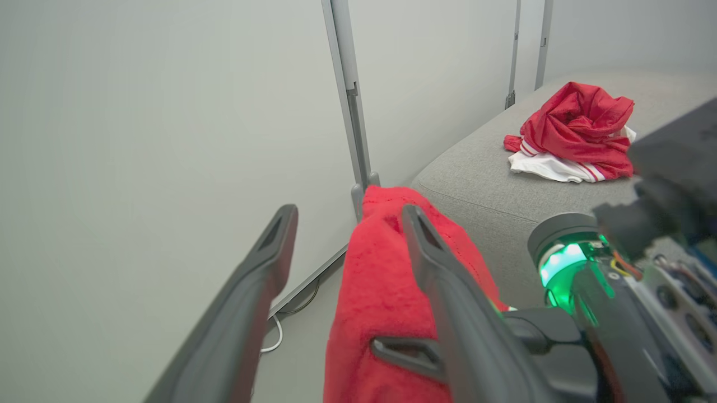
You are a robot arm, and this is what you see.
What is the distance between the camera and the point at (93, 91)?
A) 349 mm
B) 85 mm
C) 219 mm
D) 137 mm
A) 349 mm
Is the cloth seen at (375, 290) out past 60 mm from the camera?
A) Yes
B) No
A) Yes
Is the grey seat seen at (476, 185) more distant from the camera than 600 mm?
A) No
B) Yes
A) No
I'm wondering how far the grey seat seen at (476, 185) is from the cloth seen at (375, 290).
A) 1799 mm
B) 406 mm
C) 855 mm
B) 406 mm
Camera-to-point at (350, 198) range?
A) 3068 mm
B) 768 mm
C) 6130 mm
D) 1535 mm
B) 768 mm
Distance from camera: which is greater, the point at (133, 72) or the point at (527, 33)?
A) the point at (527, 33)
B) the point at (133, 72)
A) the point at (527, 33)
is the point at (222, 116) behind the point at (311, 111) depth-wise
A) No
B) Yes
A) No
